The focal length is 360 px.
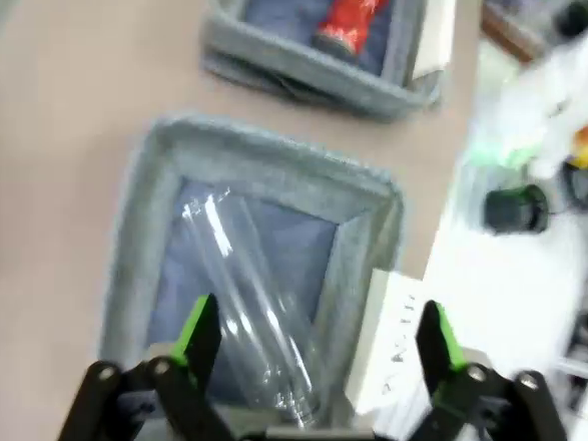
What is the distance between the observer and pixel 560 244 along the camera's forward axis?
1.978 feet

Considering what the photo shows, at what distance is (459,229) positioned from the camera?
558 mm

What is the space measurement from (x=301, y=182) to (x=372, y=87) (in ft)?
0.353

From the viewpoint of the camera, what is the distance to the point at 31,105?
31.4 centimetres

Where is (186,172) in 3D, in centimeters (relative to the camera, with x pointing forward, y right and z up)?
(32.7, -10.0, 4.4)

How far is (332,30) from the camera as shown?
32.7 cm

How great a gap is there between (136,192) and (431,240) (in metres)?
0.307

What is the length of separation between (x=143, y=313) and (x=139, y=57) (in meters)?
0.263

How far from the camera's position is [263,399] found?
1.127 feet

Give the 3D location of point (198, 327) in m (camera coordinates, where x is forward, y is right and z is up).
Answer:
(0.121, -0.033, -0.037)

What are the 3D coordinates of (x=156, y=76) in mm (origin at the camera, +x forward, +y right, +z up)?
(341, -143, 150)

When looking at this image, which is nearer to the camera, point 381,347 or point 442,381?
point 442,381

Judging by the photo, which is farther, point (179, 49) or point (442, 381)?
point (179, 49)

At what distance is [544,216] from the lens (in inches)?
19.38

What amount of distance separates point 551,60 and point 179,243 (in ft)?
1.797

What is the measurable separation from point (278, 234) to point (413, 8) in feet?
1.026

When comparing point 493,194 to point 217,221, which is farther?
point 493,194

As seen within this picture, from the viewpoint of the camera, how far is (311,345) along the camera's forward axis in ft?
1.163

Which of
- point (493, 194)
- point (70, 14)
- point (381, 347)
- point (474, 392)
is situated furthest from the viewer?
point (493, 194)

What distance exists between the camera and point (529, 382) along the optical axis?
0.271 feet

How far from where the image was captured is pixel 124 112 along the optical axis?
33.5 centimetres

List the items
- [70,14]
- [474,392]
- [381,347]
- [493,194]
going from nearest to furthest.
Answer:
[474,392] < [381,347] < [70,14] < [493,194]

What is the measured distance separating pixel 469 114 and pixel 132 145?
0.390m
